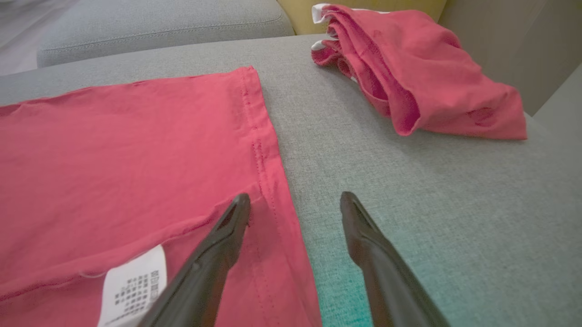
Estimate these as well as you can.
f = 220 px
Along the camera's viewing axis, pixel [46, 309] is 9.3 centimetres out.
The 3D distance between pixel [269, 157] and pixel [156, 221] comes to 7.4 centimetres.
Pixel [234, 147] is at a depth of 15.2 centimetres.
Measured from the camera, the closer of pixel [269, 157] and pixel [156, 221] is pixel [156, 221].
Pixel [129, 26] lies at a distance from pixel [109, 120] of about 40.9 centimetres.
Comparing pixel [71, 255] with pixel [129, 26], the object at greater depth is pixel [129, 26].
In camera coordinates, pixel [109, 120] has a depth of 16.6 centimetres.
